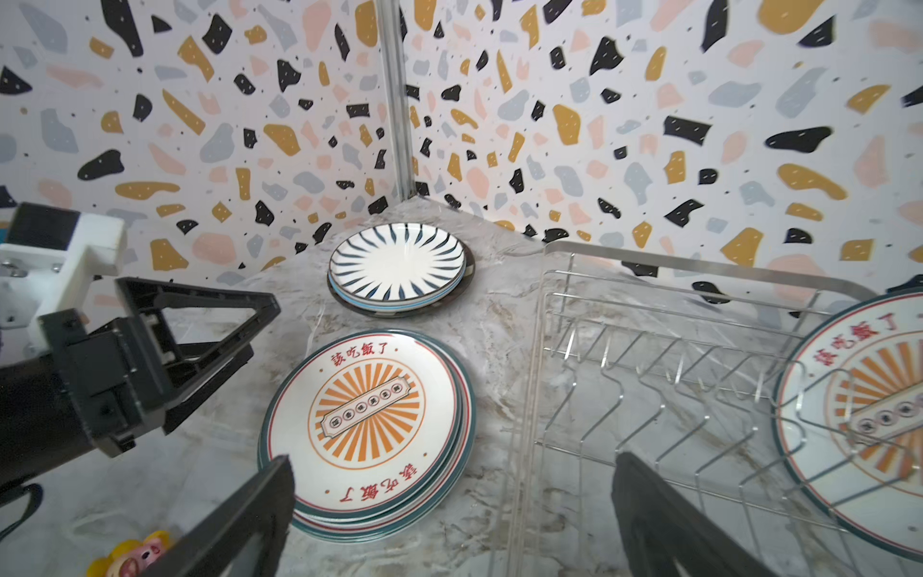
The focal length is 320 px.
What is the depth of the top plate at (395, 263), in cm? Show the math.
Real span: about 20.1 cm
Edge pixels: (331, 273), (463, 250)
Span in the image = sqrt((463 - 331)^2 + (273 - 250)^2) = 134 px
Distance = focal length * real span / span in the image = 320 * 20.1 / 134 = 48.0 cm
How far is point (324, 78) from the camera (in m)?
0.579
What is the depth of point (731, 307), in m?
0.472
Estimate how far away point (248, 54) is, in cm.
48.7
